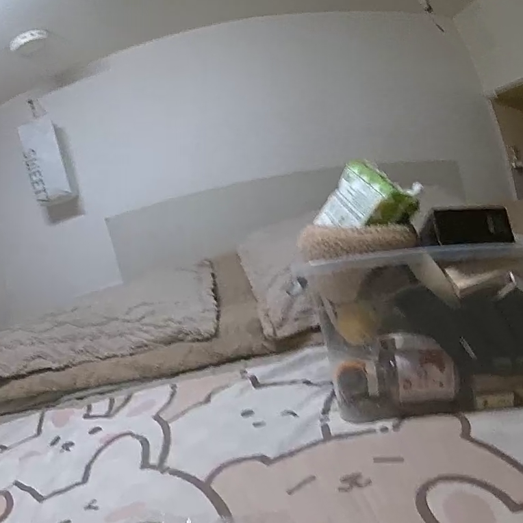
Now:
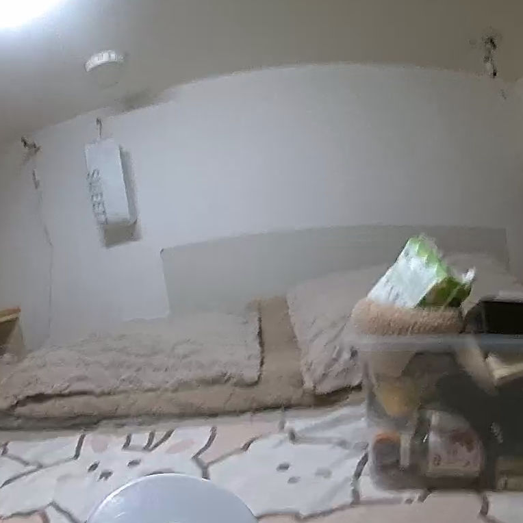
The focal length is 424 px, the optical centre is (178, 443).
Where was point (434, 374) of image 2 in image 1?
[391, 293]
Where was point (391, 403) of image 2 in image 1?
[350, 331]
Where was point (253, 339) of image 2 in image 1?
[207, 293]
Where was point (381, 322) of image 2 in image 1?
[328, 243]
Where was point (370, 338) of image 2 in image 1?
[318, 262]
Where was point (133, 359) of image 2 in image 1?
[87, 330]
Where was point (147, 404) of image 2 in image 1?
[106, 372]
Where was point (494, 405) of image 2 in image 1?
[460, 319]
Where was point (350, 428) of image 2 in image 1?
[315, 367]
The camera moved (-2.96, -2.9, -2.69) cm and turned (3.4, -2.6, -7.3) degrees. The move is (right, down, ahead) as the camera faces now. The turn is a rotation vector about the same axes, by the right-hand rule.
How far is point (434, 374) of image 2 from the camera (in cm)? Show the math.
In image 1: (391, 293)
Lens distortion: too large to triangulate
Depth by eye ≈ 43.8 cm
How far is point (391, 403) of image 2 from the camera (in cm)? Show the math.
In image 1: (350, 331)
Lens distortion: too large to triangulate
Depth by eye ≈ 50.6 cm
